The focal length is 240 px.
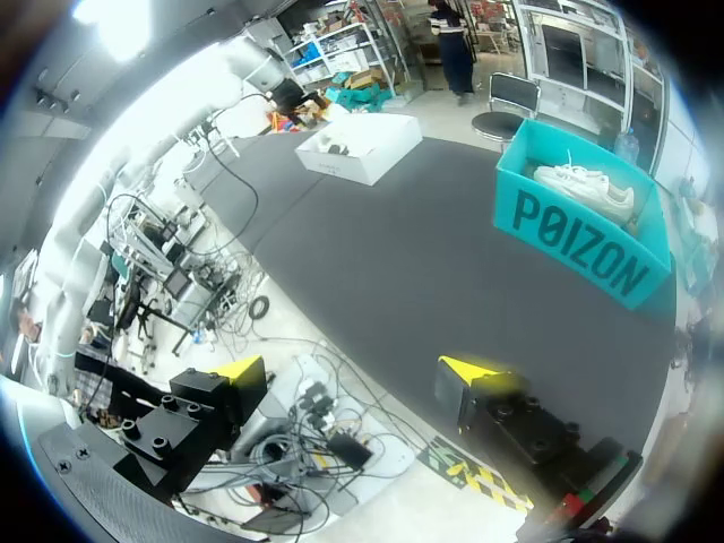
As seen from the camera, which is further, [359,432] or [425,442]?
[359,432]

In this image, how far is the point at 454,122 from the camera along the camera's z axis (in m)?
2.044

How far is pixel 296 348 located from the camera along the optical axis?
1.381m

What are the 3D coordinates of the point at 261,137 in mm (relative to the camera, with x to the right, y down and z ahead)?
(-724, -1076, 1557)

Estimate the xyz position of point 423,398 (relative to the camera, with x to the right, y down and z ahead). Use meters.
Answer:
(0.116, 0.208, 0.349)

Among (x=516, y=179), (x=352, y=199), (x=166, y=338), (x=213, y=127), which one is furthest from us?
(x=166, y=338)

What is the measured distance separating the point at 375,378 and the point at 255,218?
2.411 feet

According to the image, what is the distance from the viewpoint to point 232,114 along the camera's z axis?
3406 millimetres

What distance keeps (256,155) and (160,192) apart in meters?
3.297

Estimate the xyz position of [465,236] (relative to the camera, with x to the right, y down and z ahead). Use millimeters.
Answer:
(241, -81, 473)

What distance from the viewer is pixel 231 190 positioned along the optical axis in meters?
1.153

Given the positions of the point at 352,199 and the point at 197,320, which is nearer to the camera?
the point at 352,199

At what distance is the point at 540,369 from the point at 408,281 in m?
0.312

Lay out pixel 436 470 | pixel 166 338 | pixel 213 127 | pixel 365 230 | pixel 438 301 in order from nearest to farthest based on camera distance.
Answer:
pixel 438 301
pixel 365 230
pixel 436 470
pixel 213 127
pixel 166 338

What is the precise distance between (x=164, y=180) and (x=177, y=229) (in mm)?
1365

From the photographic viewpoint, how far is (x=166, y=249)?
2518 mm

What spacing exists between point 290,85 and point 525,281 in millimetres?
746

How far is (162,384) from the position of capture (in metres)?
1.731

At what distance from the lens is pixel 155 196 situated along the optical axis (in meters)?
2.934

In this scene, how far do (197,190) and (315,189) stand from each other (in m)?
1.478

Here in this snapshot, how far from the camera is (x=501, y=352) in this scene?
1.093 feet

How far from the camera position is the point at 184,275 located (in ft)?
5.476

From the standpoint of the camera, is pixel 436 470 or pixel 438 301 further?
pixel 436 470
